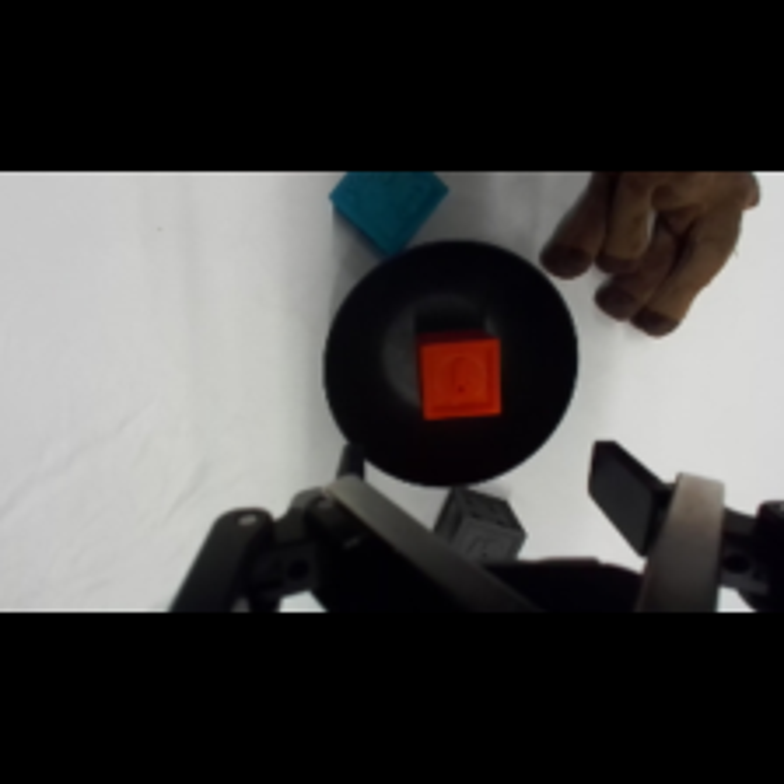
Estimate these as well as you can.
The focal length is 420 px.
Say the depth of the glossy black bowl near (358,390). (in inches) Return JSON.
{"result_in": 13.1}

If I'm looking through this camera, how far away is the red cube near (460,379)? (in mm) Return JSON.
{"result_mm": 306}

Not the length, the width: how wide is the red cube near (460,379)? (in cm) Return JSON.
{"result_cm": 5.6}

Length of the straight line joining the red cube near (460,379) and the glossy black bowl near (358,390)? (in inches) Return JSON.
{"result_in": 3.1}

